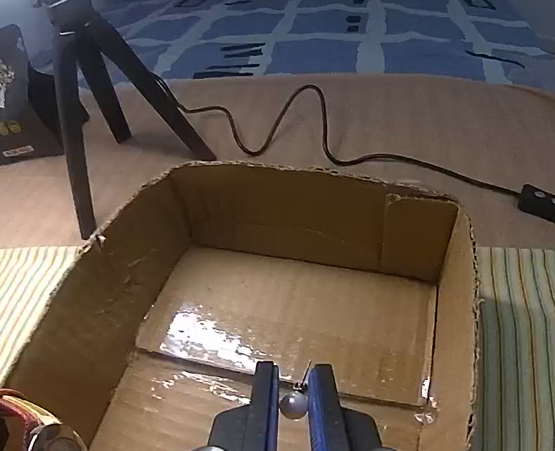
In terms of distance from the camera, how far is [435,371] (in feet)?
0.593

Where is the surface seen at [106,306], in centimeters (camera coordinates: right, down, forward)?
(-8.9, 4.1, 20.8)

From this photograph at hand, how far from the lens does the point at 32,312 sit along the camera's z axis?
259 mm

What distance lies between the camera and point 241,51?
0.568m

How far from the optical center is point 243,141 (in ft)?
1.217

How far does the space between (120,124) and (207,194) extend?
20.6 centimetres

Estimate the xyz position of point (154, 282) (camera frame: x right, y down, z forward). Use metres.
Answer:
(-0.072, 0.033, 0.243)

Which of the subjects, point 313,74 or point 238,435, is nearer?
point 238,435

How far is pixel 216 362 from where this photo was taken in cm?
21.1

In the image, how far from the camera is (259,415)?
9.2 centimetres

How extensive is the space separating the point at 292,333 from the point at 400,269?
6.9 cm

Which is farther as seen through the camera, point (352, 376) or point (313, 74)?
point (313, 74)

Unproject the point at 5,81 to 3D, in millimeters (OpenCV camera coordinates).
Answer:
(-276, -151, 359)

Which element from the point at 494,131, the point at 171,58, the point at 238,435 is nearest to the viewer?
the point at 238,435

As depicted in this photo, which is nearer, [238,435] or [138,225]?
[238,435]

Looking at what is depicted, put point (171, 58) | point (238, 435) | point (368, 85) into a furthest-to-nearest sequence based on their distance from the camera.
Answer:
point (171, 58) → point (368, 85) → point (238, 435)

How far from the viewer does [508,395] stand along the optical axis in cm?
17.9

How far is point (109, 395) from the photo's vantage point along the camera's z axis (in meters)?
0.202

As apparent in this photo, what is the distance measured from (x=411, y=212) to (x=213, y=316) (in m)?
0.118

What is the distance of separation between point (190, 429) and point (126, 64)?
256 millimetres

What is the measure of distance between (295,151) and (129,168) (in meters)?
0.150

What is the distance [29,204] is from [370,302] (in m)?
0.318

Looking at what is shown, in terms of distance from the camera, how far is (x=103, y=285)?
20.7 centimetres
